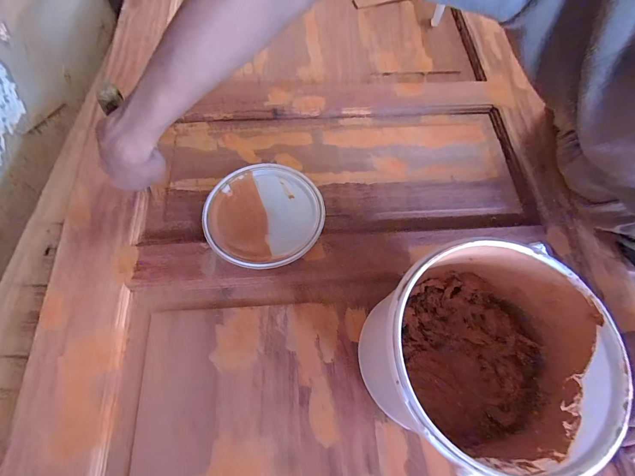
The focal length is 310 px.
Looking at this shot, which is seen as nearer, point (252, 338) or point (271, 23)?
point (271, 23)

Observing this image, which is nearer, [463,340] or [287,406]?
[463,340]

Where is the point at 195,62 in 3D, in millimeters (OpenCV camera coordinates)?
(-106, -152, 272)

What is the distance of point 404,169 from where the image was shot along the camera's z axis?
0.522 metres

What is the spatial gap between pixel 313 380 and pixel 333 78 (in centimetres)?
51.9

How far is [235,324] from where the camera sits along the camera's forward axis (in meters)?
0.415

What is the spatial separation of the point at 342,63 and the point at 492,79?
0.967ft

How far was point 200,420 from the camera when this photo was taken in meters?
0.374

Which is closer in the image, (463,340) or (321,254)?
(463,340)

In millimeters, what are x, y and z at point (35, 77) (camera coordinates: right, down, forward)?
(-598, -342, 667)

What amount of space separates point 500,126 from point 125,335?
68.1cm

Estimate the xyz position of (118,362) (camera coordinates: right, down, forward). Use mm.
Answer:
(-252, 158, 397)

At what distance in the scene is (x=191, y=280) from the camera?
1.420 ft

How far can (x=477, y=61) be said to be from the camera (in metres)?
0.614

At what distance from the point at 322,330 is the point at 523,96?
0.560m

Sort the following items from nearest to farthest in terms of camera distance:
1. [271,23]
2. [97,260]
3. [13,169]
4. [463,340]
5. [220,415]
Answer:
[271,23], [463,340], [220,415], [97,260], [13,169]

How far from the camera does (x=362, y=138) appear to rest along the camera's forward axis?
1.801 ft

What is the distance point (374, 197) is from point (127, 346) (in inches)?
16.03

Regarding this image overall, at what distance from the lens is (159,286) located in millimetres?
431

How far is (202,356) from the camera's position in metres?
0.401

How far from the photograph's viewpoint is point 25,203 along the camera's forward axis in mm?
602

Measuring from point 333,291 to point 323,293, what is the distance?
1.4 centimetres

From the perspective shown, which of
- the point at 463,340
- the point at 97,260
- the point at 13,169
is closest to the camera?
the point at 463,340
